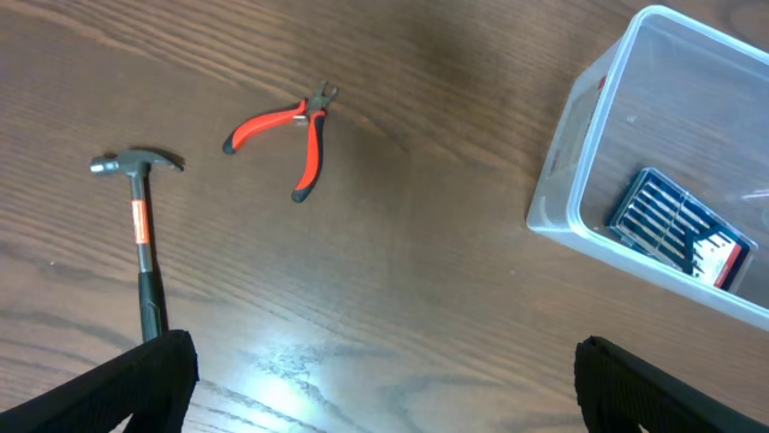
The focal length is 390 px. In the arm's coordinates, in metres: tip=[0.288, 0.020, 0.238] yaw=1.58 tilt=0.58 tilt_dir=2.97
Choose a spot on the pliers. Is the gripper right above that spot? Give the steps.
Pliers: at (308, 110)
Going straight down, the gripper lands at: (351, 288)
Error right in the picture ≈ -0.042 m
Error up in the picture ≈ 0.157 m
Picture right, in the arm's axes = (cos(yaw), sin(yaw)) = (cos(1.58), sin(1.58)) = (-0.009, 1.000)
Picture up, in the arm's axes = (-sin(yaw), cos(yaw)) = (-1.000, -0.009)
Move = error right × picture right + error up × picture up = -0.042 × (-0.009, 1.000) + 0.157 × (-1.000, -0.009) = (-0.157, -0.043) m
Goal = tip + move = (0.288, 0.020) + (-0.157, -0.043) = (0.131, -0.023) m
Length of the move = √((-0.157)² + (-0.043)²) = 0.163 m
Lined up (within 0.02 m)? 0.163 ≥ 0.02, so no
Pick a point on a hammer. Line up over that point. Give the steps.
Hammer: at (132, 162)
Going straight down, the gripper lands at: (351, 288)
Error right in the picture ≈ -0.184 m
Error up in the picture ≈ 0.103 m
Picture right, in the arm's axes = (cos(yaw), sin(yaw)) = (cos(1.58), sin(1.58)) = (-0.009, 1.000)
Picture up, in the arm's axes = (-sin(yaw), cos(yaw)) = (-1.000, -0.009)
Move = error right × picture right + error up × picture up = -0.184 × (-0.009, 1.000) + 0.103 × (-1.000, -0.009) = (-0.101, -0.185) m
Goal = tip + move = (0.288, 0.020) + (-0.101, -0.185) = (0.187, -0.165) m
Length of the move = √((-0.101)² + (-0.185)²) = 0.211 m
Lined up before moving (within 0.02 m)? 0.211 ≥ 0.02, so no
